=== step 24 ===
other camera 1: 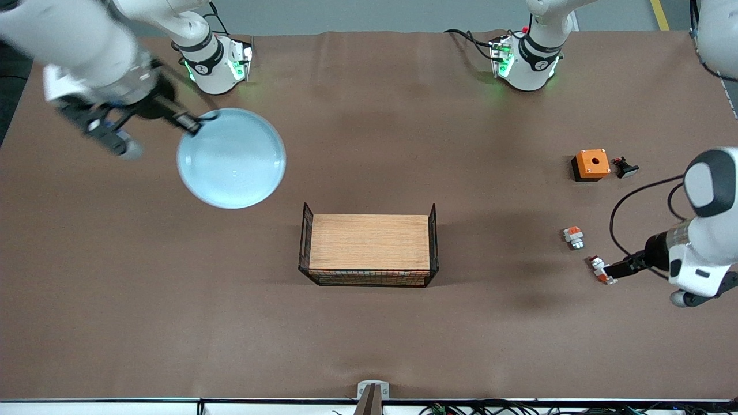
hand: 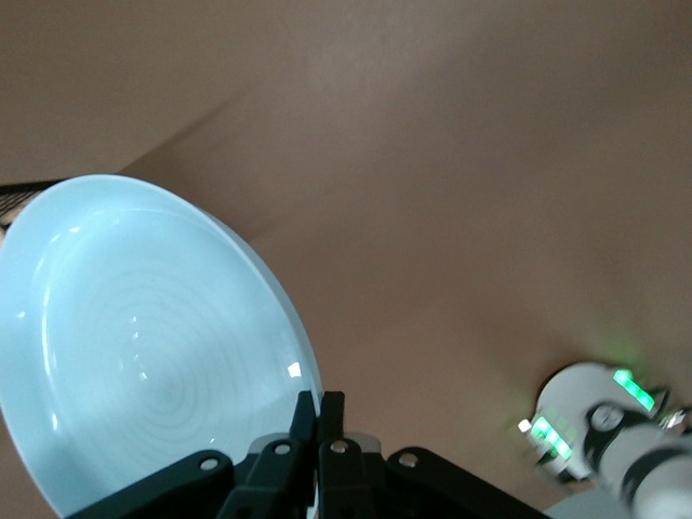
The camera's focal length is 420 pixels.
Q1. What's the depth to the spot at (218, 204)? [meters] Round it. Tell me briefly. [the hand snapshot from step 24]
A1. About 0.59 metres.

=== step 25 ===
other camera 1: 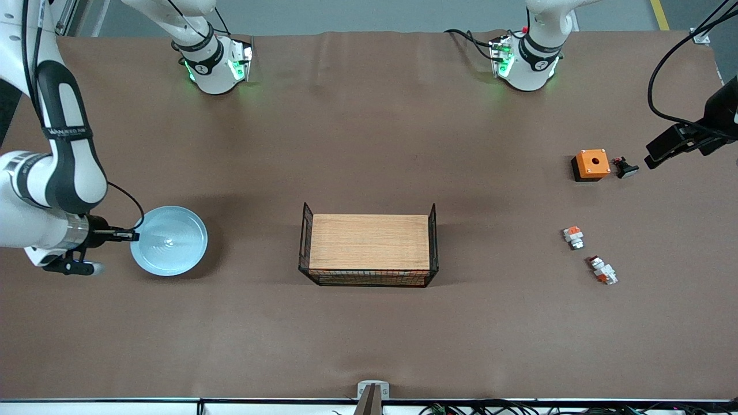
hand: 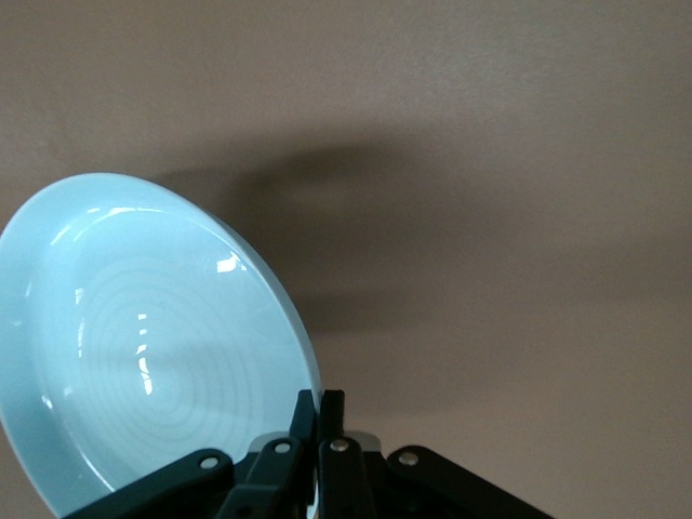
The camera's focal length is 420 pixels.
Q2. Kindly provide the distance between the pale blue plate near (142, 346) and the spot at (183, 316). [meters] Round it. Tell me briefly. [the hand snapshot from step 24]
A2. Around 0.03 metres.

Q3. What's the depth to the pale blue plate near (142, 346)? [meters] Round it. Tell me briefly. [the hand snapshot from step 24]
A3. That's 0.19 metres.

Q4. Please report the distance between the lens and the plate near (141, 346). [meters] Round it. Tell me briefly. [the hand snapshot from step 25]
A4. Approximately 0.19 metres.

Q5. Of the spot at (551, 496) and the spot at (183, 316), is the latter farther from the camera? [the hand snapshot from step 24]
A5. No.

